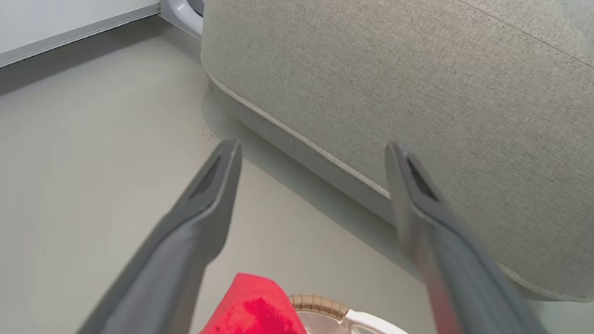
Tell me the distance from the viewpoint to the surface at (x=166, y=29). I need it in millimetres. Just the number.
709

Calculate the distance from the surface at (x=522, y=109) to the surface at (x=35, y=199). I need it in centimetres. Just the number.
53.5

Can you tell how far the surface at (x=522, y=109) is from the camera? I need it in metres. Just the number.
0.288

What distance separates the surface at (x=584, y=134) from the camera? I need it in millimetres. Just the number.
278

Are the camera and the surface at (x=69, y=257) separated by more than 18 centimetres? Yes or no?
yes

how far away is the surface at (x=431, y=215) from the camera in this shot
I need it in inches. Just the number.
3.2

